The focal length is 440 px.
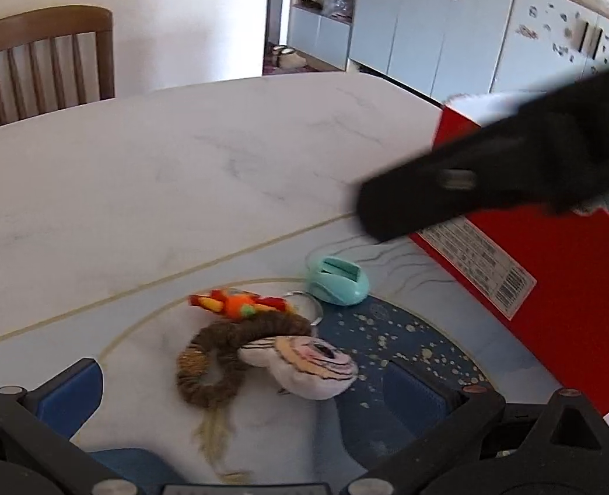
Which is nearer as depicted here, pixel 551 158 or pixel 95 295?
pixel 551 158

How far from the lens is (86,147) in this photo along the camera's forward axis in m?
0.37

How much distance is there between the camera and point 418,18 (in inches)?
81.52

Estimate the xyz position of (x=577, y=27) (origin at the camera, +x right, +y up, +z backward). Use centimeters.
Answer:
(120.7, 92.9, -143.3)

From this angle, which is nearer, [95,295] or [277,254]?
[95,295]

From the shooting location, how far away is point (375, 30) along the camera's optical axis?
7.604ft

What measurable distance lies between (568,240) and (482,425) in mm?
185

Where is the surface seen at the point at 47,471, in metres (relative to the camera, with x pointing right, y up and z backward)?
(-0.042, -0.038, -0.058)

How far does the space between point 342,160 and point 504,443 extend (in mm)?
345

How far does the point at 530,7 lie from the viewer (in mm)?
1570

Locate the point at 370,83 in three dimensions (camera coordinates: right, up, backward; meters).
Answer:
(0.099, 0.232, -0.593)

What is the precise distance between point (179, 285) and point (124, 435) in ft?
0.34

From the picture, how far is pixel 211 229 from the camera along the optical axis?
306 millimetres

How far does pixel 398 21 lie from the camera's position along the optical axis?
217.5cm

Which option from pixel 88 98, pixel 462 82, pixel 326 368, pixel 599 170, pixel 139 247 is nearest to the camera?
pixel 599 170

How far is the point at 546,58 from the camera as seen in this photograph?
1619 mm

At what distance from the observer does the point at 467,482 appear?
5.9cm

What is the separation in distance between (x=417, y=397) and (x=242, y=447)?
0.11 meters

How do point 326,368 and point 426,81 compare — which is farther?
point 426,81

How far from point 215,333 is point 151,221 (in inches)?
4.95

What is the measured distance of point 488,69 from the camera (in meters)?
1.88

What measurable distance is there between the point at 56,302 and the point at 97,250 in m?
0.05

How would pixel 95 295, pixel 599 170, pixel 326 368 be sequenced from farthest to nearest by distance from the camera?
pixel 95 295 → pixel 326 368 → pixel 599 170
